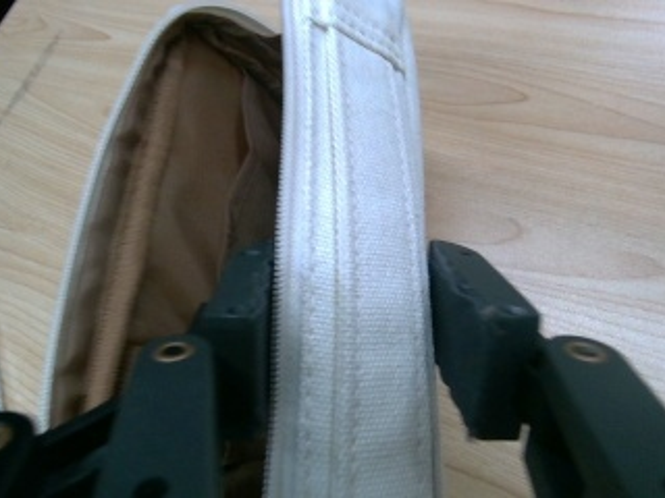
What depth does the camera see the cream zipped wall seen at (354,258) at? Measure in centimetres. Reply in plain English.
The cream zipped wall seen at (354,258) sits about 7.7 centimeters away.
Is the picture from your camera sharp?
No, it's somewhat soft and grainy, though the main shapes are still clear.
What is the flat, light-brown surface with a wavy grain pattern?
A wooden or wood-look tabletop
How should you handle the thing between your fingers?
Grip its soft fabric side gently but firmly, and take care not to snag the zipper.
